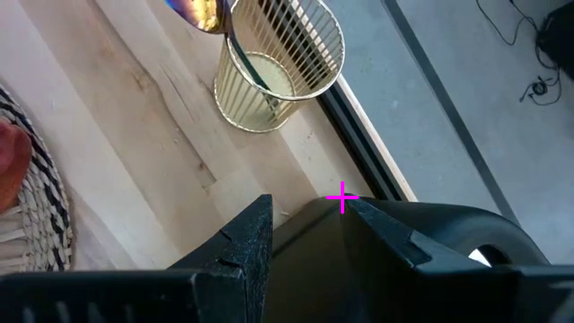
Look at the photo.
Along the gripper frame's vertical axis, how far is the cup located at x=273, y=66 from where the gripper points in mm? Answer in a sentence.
The up/down move of the end effector in its own frame that lines it up with the cup located at x=273, y=66 is 40 mm up.
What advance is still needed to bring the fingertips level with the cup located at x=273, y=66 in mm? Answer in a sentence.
For the fingertips to be even with the cup located at x=273, y=66, the arm must advance 202 mm.
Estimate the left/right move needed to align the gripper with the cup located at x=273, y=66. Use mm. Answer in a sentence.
To be in line with the cup located at x=273, y=66, the fingertips should slide 24 mm to the left.
